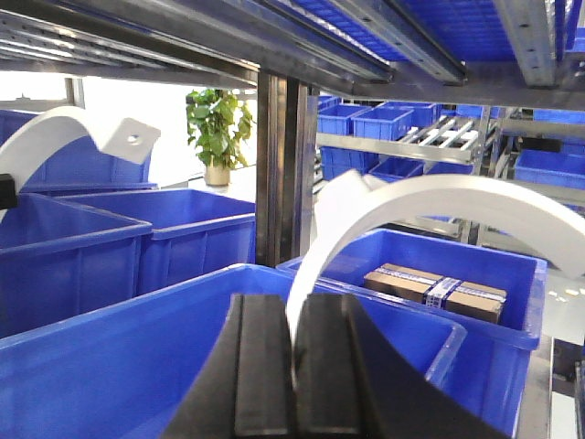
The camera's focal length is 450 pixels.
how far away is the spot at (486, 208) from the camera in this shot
Approx. 16.5 cm.
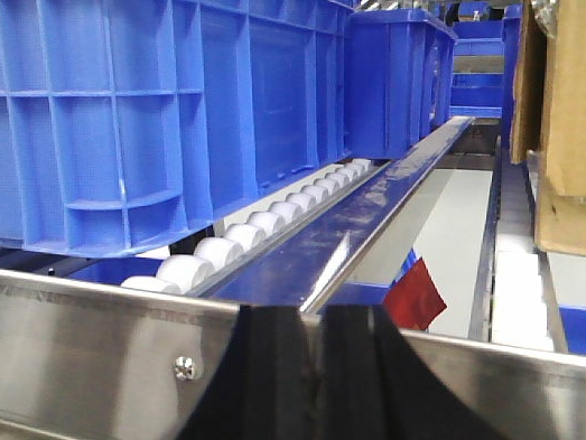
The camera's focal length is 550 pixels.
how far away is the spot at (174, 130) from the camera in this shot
Approx. 29.9 cm.
